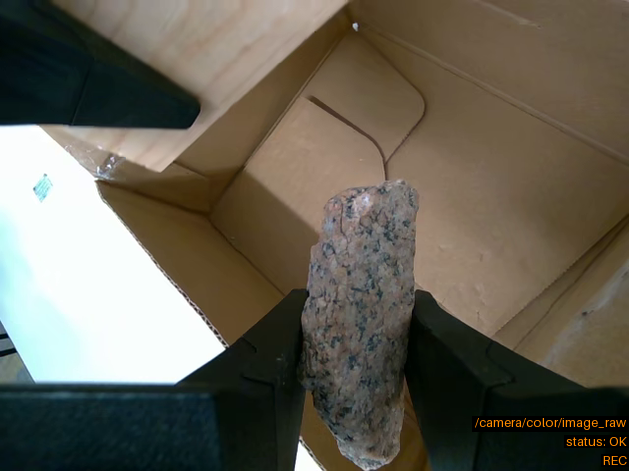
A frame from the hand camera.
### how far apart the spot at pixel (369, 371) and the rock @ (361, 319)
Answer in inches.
distance from the spot at pixel (369, 371) to the rock @ (361, 319) is roughly 0.5 inches

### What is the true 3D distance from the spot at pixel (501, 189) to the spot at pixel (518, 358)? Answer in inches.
The spot at pixel (501, 189) and the spot at pixel (518, 358) sit about 7.5 inches from each other.

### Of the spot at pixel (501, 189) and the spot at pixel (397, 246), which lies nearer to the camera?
In the comparison between the spot at pixel (501, 189) and the spot at pixel (397, 246), the closer to the camera is the spot at pixel (397, 246).

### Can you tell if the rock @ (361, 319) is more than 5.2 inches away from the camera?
No.

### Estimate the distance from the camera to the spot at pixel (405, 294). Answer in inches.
The camera is separated from the spot at pixel (405, 294) by 3.3 inches.

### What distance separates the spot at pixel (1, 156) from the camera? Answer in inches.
The distance from the camera to the spot at pixel (1, 156) is 17.6 inches.

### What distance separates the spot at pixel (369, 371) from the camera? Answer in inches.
Looking through the camera, the spot at pixel (369, 371) is about 3.1 inches away.

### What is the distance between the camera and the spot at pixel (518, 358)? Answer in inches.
From the lens, the spot at pixel (518, 358) is about 2.6 inches away.

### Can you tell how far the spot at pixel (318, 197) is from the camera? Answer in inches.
The spot at pixel (318, 197) has a depth from the camera of 10.9 inches.

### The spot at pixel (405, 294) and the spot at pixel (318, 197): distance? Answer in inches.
The actual distance between the spot at pixel (405, 294) and the spot at pixel (318, 197) is close to 7.8 inches.

